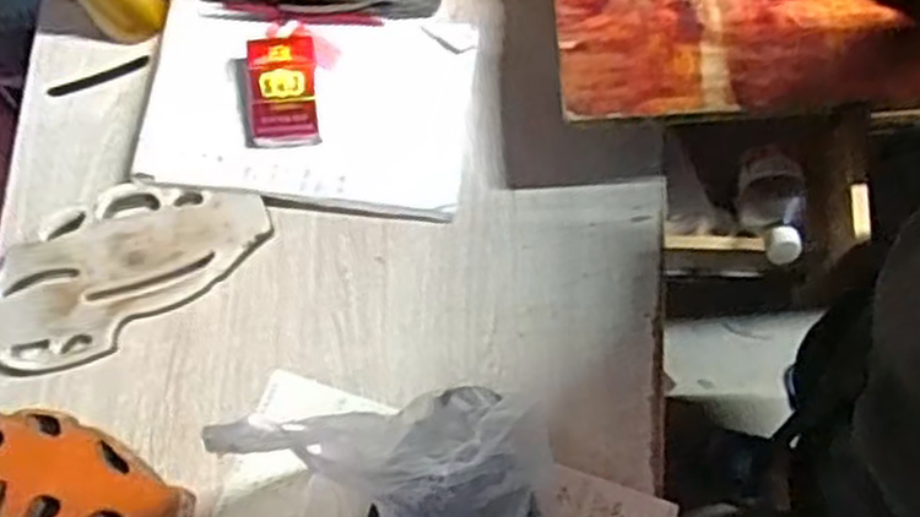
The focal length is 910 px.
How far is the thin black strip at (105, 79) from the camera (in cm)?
81.7
